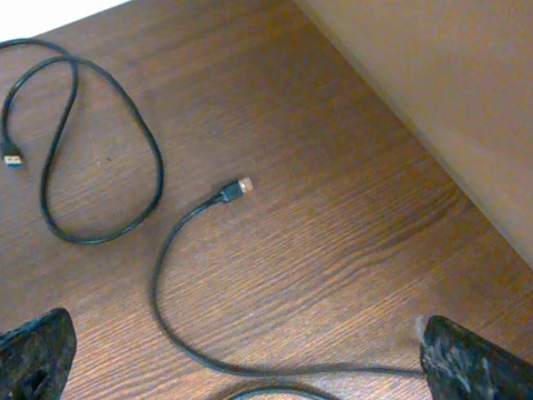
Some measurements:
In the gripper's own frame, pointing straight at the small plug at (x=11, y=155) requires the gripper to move down.
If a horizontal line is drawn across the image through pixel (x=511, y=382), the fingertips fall above it.
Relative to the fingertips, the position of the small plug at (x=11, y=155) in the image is higher.
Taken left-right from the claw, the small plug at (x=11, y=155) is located 237 mm left.
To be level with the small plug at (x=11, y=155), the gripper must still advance 265 mm.
